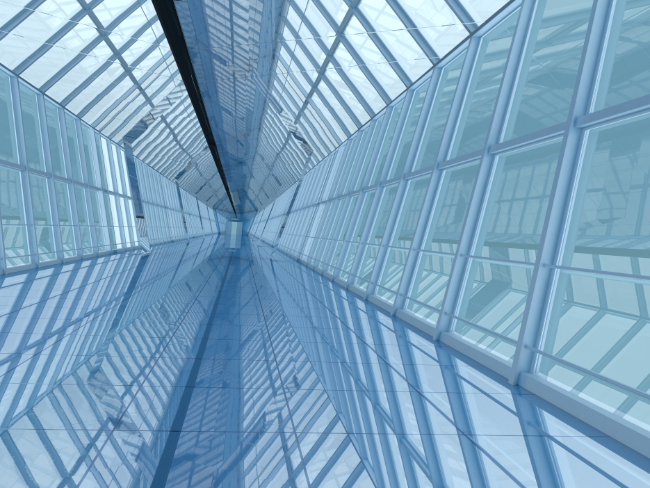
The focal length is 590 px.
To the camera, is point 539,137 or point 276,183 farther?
point 276,183

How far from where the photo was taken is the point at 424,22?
27.4 feet

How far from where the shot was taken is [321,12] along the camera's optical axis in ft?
23.9

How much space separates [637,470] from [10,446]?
3213 mm

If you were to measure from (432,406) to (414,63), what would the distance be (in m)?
7.84

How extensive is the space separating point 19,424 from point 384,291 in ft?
69.0

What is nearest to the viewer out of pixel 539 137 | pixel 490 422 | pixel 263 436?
pixel 263 436

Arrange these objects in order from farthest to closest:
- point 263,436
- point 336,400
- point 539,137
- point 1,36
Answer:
point 1,36 > point 539,137 > point 336,400 > point 263,436

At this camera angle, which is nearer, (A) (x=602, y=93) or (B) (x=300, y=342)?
(B) (x=300, y=342)

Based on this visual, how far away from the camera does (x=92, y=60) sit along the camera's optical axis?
33.4 ft

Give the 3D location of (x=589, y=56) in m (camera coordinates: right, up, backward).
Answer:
(2.57, 1.75, -5.43)

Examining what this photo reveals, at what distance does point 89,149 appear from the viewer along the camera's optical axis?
36280 millimetres

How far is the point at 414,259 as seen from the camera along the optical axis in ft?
30.7

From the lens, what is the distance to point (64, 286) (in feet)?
35.1

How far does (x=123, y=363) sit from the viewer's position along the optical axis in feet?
17.4

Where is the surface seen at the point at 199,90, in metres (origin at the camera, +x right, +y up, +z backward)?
(-2.49, 2.94, -11.28)

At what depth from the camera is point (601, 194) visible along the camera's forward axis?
3735 centimetres

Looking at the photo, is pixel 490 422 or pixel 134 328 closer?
pixel 490 422

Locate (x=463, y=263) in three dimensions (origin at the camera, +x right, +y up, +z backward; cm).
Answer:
(164, -21, -737)

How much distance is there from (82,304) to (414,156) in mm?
6209

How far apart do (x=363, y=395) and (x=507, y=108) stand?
4.31m

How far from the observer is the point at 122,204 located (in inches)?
894

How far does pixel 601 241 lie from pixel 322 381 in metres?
36.0
